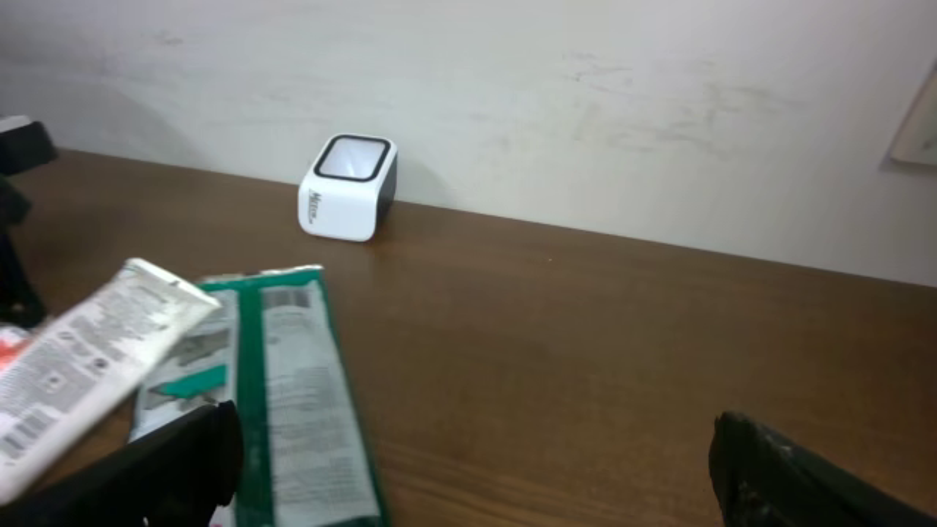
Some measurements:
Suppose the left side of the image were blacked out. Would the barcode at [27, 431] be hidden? Yes
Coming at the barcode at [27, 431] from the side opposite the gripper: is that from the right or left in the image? Left
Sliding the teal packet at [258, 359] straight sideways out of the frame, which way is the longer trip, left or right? Right
